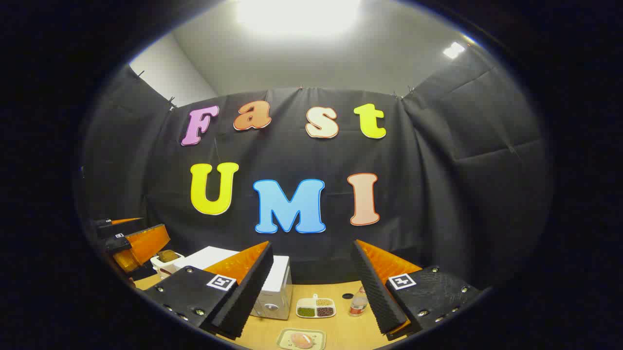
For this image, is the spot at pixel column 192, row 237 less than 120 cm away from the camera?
Yes
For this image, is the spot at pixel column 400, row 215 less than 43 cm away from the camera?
No
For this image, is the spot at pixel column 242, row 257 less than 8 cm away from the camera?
No
